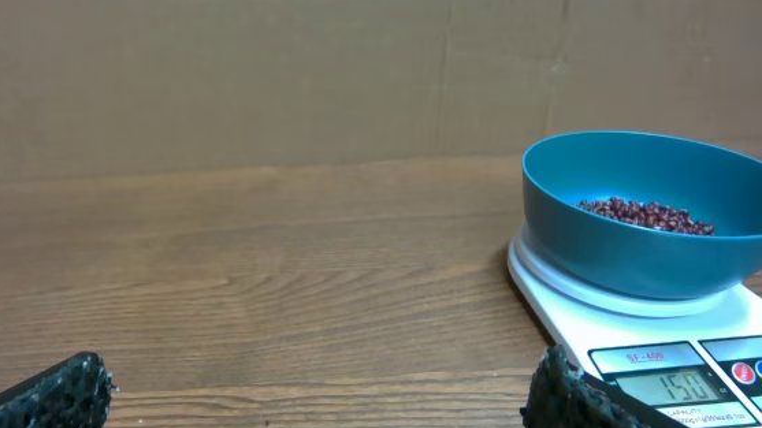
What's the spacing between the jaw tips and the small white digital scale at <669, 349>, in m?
0.292
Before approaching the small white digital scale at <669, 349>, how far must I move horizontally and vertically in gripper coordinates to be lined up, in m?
right by 0.220, down by 0.125
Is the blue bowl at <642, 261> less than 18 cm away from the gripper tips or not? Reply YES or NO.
NO.
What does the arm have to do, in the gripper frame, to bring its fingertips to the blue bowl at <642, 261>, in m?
right by 0.192, down by 0.067, forward by 0.159
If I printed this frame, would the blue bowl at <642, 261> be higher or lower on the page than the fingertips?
Higher.
